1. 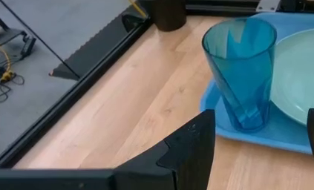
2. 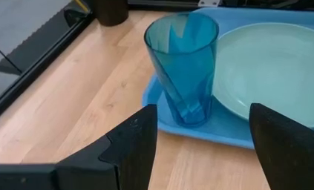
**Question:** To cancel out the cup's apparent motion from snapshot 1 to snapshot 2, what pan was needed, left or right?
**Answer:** Left

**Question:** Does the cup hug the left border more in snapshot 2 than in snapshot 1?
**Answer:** Yes

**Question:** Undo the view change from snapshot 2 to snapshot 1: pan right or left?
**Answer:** Right

